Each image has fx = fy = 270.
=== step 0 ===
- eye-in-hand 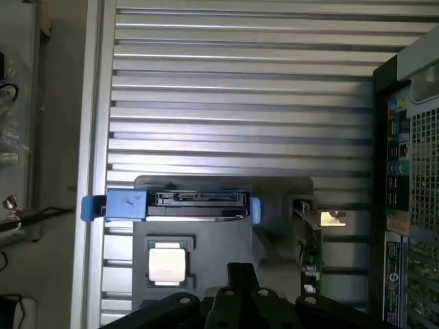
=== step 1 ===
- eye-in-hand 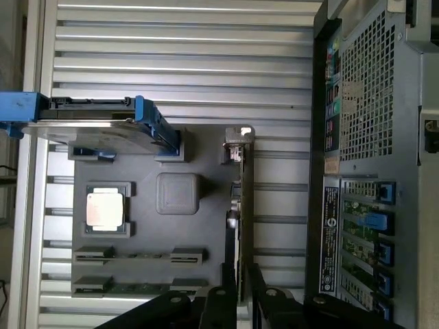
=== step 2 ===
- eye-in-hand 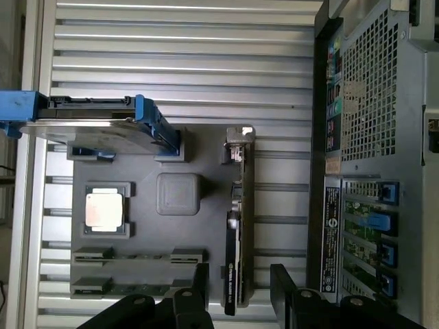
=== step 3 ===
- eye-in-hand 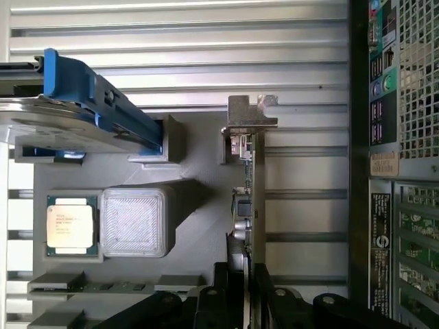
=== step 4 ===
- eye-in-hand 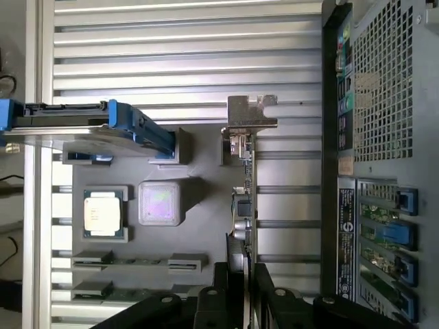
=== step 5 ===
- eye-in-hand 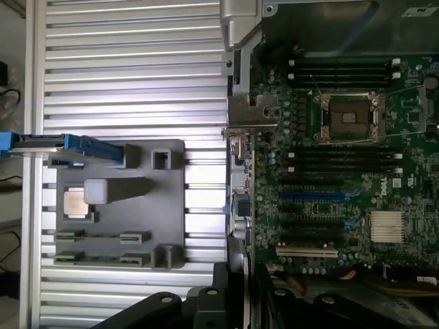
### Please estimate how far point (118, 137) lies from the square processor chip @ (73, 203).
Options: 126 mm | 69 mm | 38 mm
126 mm

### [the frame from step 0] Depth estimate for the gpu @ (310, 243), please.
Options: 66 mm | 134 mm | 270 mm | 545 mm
270 mm

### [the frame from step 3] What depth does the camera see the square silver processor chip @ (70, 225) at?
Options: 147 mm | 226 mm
226 mm

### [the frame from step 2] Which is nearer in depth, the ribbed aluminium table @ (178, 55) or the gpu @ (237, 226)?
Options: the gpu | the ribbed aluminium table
the gpu

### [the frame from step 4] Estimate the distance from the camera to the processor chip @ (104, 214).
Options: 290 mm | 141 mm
290 mm

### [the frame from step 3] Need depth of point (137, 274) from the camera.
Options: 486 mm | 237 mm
237 mm

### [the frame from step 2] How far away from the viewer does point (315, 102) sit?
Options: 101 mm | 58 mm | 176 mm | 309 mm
309 mm

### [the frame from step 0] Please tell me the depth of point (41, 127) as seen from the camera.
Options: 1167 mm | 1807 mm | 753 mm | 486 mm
1167 mm

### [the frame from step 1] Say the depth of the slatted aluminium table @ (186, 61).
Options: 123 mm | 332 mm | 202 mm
332 mm

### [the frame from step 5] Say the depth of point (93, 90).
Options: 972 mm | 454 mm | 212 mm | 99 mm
454 mm

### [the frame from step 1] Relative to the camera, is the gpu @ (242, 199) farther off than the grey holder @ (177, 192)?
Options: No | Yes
Yes

